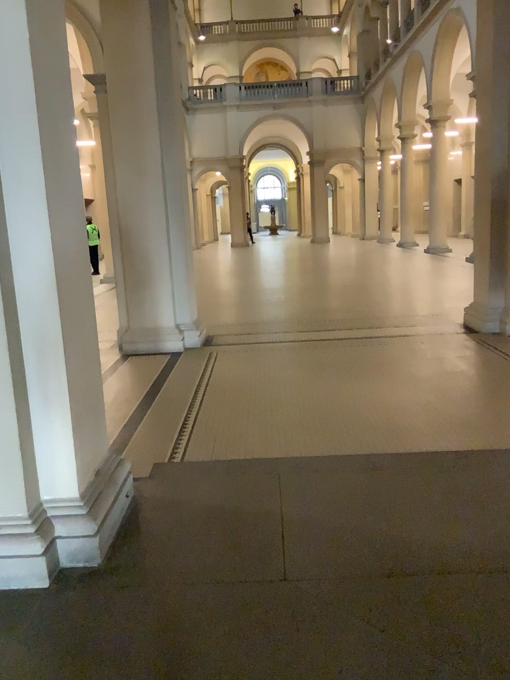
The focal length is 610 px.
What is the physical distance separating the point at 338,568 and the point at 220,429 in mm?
1915

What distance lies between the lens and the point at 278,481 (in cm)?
353

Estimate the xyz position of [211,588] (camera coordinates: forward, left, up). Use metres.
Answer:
(2.54, 0.18, -1.02)

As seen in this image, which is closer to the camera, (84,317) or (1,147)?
(1,147)

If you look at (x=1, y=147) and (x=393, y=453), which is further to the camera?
(x=393, y=453)

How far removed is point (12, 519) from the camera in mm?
2676

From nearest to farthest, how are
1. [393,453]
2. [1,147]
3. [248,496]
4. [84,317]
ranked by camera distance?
[1,147] → [84,317] → [248,496] → [393,453]

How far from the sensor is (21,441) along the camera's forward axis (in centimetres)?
263

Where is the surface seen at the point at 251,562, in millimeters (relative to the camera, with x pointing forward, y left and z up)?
(2722, 14, -978)

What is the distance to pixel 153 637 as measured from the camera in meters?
2.27

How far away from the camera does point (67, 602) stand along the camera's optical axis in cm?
251

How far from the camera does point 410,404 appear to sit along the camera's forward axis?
4.62 metres

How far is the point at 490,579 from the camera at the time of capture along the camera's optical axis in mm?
2513

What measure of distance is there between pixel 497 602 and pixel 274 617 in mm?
847

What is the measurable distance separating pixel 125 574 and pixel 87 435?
0.67 m

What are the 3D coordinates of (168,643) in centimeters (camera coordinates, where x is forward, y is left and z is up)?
(223, 31, -109)

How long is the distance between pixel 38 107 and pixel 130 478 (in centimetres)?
208

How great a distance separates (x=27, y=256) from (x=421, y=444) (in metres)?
2.71

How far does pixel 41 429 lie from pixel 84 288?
692 mm

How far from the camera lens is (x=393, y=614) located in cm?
232

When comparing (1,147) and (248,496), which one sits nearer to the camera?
(1,147)

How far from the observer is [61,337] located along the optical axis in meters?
2.73

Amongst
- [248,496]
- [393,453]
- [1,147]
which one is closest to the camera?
[1,147]
